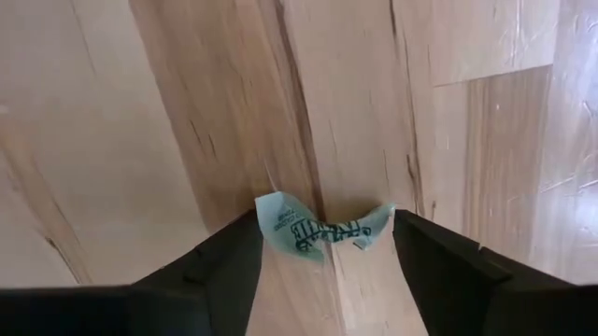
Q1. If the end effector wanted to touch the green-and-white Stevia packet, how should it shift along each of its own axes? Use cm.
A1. Left: 1.4 centimeters, down: 0.1 centimeters, back: 0.5 centimeters

